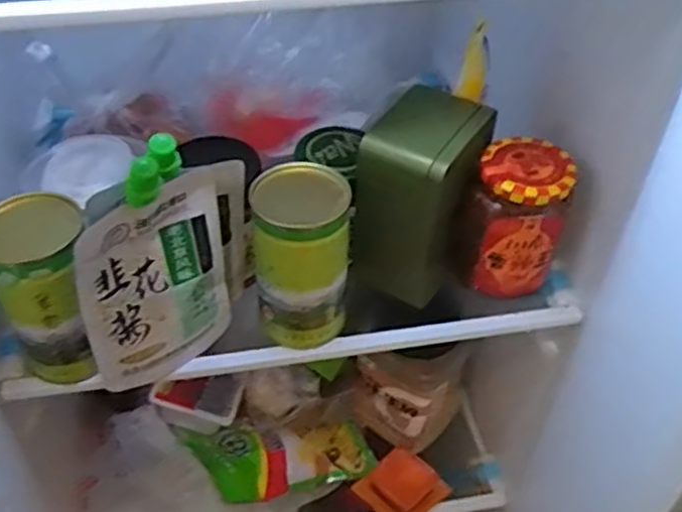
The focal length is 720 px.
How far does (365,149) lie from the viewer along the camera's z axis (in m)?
0.481

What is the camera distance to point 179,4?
12.77 inches

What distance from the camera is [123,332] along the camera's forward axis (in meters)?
0.461

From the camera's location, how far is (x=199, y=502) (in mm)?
674

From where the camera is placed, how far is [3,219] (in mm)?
458

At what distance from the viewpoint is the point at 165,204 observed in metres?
0.432

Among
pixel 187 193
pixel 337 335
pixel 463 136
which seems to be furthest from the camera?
pixel 337 335

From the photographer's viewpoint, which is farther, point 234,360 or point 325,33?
point 325,33

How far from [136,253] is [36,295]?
0.066m

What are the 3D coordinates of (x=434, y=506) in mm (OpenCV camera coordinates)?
(98, 261, 757)

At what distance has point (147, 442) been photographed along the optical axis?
0.699 meters

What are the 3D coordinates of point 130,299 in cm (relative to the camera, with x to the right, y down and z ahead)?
(-13.4, 2.8, 45.4)

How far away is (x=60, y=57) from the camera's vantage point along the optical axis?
47.9 centimetres

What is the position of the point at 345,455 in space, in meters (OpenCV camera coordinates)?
(0.004, 0.216, 0.784)

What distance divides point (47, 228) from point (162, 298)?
92mm

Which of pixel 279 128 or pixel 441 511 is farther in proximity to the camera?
pixel 441 511

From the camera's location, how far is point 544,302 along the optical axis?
57.2 centimetres

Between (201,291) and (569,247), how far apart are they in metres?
0.292

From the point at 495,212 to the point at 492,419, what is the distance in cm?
34.6

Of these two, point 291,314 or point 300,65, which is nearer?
point 291,314

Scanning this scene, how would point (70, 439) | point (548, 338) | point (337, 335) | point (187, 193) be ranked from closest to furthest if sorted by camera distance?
1. point (187, 193)
2. point (337, 335)
3. point (548, 338)
4. point (70, 439)

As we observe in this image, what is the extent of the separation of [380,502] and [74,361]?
396 mm

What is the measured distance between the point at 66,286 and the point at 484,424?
50.9 centimetres
